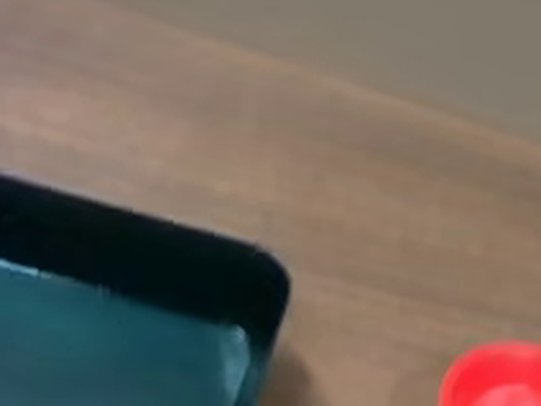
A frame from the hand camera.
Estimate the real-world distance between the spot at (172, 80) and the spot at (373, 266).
Measured point to point, the spot at (172, 80) and the spot at (373, 266) are 19.8 cm apart.
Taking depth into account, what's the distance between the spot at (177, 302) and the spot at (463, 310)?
Straight-line distance, the spot at (177, 302) to the spot at (463, 310): 14.1 cm.
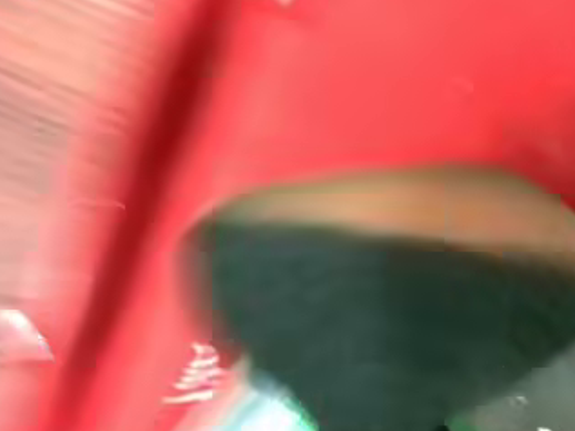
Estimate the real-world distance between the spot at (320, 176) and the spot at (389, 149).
Measured point to point, the spot at (320, 176) and the spot at (389, 149) are 1.5 cm apart.
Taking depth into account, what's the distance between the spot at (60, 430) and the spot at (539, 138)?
Straight-line distance, the spot at (60, 430) to the spot at (539, 138): 12.8 cm.
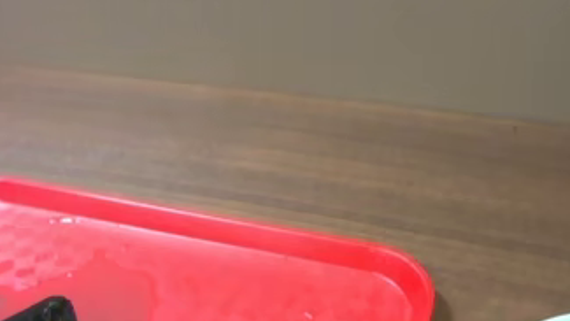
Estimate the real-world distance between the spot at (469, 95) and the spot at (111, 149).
Measured point to point, the spot at (469, 95) and the spot at (111, 149) are 37.2 cm apart.
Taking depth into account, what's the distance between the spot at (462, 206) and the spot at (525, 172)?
Straight-line distance, the spot at (462, 206) to the spot at (525, 172): 8.3 cm.
